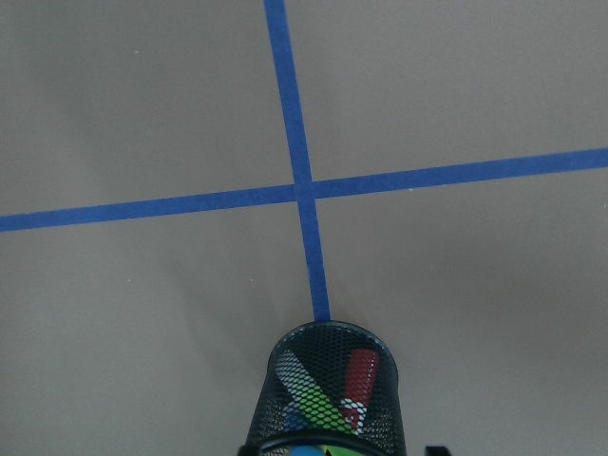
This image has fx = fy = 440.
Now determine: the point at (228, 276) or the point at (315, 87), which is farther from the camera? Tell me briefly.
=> the point at (228, 276)
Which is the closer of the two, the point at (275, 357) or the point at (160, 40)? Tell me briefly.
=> I'd say the point at (160, 40).
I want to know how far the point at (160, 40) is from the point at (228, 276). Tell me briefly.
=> 5.4 inches
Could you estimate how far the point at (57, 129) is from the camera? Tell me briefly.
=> I'd say 9.8 inches.
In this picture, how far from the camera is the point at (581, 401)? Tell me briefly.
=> About 10.4 inches.
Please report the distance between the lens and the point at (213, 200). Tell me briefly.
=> Looks like 9.9 inches.
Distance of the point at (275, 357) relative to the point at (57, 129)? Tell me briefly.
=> It's about 7.2 inches.
